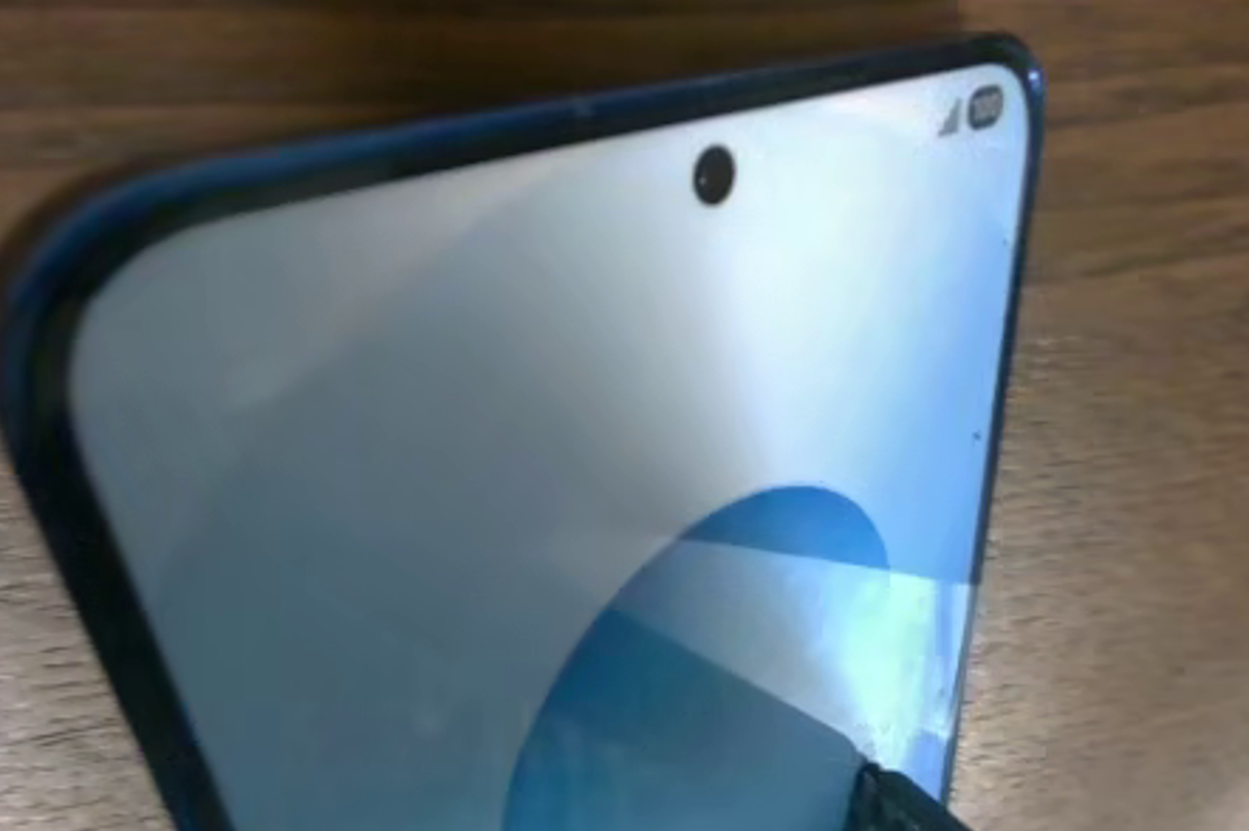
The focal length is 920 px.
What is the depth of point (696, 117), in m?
0.062
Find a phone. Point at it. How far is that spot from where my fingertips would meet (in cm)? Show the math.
Where the fingertips would meet: pixel (634, 813), depth ≈ 9.5 cm
Phone: pixel (501, 397), depth ≈ 6.4 cm
Ahead = object depth - fingertip depth = 6.4 - 9.5 = -3.1 cm
Right of the fingertips ≈ -0.9 cm
Down from the fingertips ≈ -4.0 cm
Total distance = √(ahead² + right² + down²) = √((-3.1)² + (-0.9)² + (-4.0)²) = 5.1 cm
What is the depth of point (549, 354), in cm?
6.4
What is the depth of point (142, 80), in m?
0.063
